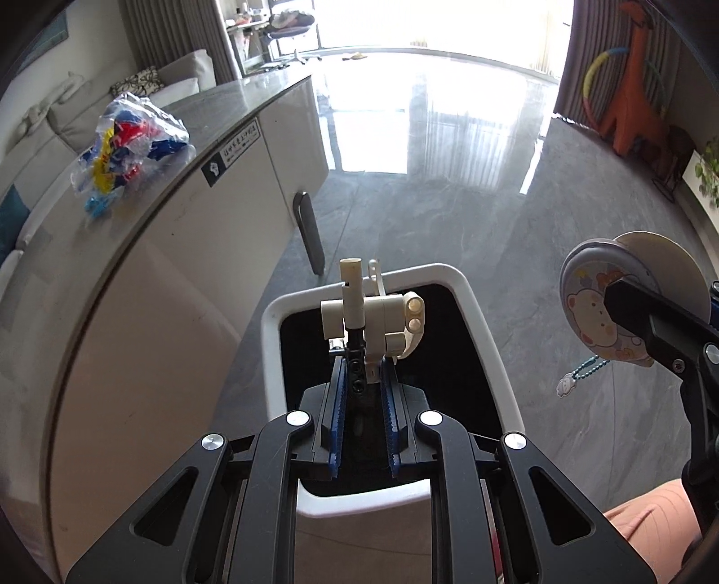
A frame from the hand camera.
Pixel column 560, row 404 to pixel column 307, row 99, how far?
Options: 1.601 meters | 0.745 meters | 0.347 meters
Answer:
0.745 meters
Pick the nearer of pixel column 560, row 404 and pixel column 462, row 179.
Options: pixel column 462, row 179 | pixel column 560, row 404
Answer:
pixel column 560, row 404
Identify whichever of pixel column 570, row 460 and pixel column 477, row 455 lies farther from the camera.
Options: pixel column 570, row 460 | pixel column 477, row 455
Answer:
pixel column 570, row 460
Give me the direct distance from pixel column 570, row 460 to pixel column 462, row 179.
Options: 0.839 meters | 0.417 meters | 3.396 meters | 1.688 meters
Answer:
0.839 meters
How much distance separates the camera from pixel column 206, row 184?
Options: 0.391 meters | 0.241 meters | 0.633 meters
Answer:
0.241 meters
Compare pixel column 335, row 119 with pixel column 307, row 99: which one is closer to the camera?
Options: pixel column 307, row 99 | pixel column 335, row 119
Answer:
pixel column 307, row 99
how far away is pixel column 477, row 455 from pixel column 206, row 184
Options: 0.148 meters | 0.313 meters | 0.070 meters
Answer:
0.313 meters
